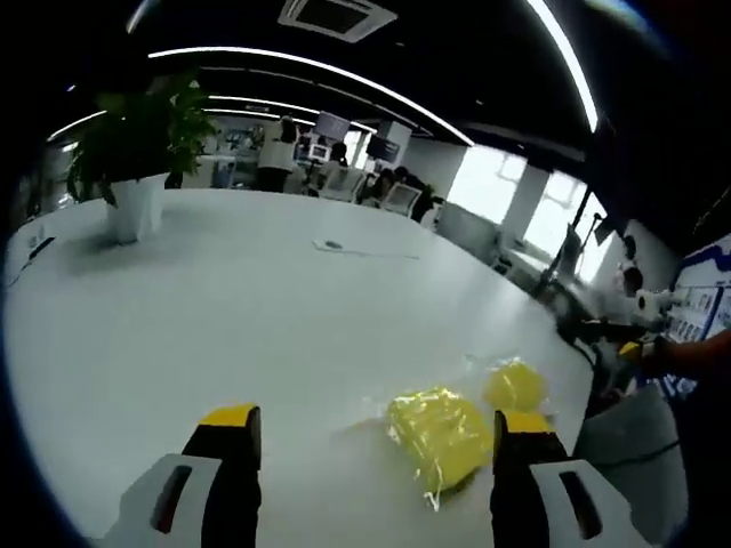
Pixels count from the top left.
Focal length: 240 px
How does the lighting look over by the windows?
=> Very bright and overexposed.
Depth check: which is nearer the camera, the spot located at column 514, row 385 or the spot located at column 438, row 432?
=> the spot located at column 438, row 432
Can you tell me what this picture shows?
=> A fisheye view from a gripper over a white table with clear-wrapped yellow items and a potted plant, in an office with people in the background.
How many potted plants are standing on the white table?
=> There is one potted plant on the table.
